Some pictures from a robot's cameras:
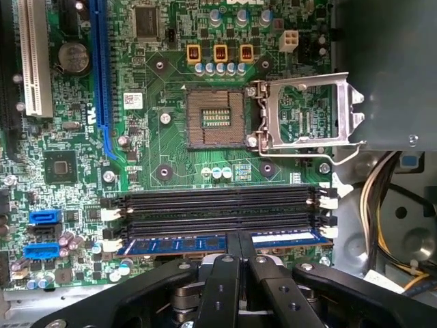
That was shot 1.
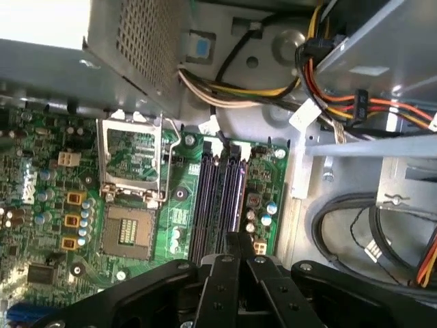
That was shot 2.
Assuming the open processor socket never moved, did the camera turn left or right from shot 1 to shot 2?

right

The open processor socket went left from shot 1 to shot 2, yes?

yes

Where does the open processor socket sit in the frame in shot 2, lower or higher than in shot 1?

lower

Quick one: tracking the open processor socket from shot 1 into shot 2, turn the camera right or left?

left

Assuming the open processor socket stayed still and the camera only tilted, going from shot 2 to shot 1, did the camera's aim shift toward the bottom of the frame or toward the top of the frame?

toward the bottom of the frame

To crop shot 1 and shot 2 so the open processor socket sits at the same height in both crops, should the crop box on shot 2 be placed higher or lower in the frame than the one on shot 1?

lower

